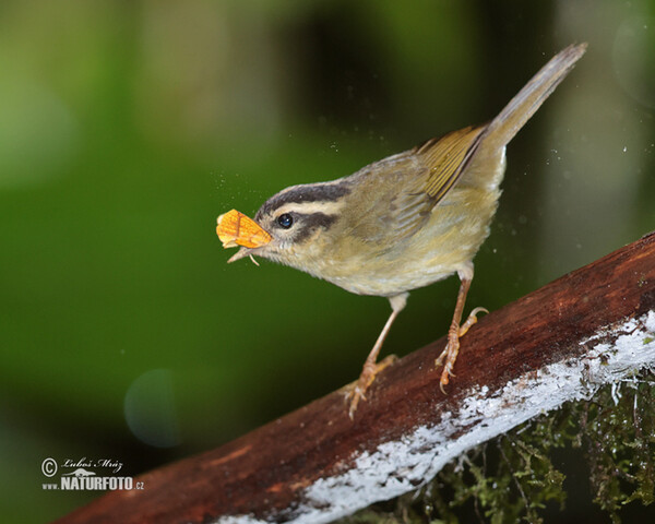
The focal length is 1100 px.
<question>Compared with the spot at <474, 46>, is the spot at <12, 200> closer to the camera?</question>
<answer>yep</answer>
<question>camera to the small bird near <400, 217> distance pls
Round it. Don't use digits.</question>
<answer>thirty-four centimetres</answer>
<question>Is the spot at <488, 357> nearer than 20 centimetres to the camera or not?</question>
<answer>nope</answer>
